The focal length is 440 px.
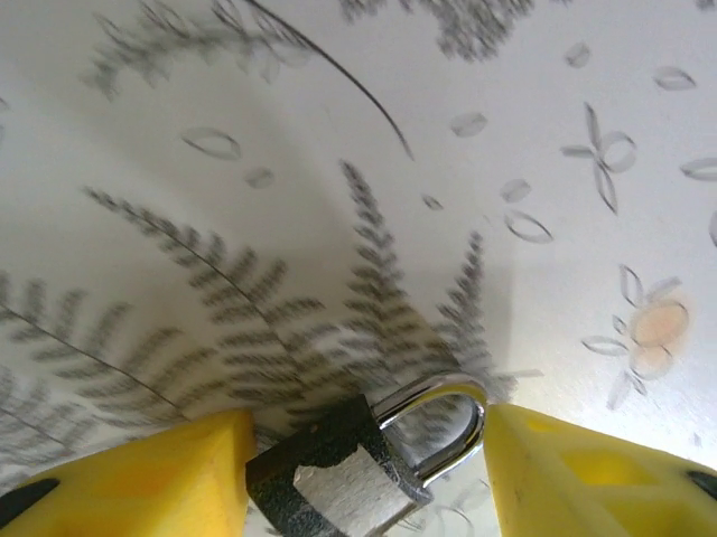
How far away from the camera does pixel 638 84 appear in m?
0.077

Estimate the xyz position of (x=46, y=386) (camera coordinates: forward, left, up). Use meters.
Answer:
(0.085, 0.063, -0.023)

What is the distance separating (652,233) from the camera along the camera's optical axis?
0.088 metres

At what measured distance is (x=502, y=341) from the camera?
0.094 meters

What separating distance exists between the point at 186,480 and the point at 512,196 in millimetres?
73

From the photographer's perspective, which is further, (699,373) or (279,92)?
(699,373)

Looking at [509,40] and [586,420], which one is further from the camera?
[586,420]

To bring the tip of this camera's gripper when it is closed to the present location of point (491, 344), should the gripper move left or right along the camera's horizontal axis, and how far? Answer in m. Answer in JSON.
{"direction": "right", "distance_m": 0.026}

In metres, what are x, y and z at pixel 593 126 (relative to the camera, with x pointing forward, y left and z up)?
(0.079, -0.042, 0.026)

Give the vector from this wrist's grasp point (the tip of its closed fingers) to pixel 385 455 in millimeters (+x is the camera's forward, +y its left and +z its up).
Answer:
(-7, -3, -3)

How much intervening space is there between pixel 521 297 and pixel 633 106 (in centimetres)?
4.1

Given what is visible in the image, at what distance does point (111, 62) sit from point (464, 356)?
0.084 metres

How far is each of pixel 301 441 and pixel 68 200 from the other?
6.1cm

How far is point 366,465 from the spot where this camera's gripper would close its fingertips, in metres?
0.009

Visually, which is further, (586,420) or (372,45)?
(586,420)

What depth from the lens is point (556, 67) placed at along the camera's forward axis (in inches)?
2.94

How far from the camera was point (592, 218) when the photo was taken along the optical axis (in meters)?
0.086

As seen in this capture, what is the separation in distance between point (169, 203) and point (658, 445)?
12.8cm

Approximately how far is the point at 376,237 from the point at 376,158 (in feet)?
0.048

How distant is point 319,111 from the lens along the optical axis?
7.3cm

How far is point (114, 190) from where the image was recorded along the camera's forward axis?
2.91 inches

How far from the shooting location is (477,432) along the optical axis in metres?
0.100

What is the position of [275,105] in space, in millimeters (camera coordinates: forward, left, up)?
(72, 14, 27)

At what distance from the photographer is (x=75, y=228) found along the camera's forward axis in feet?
0.247
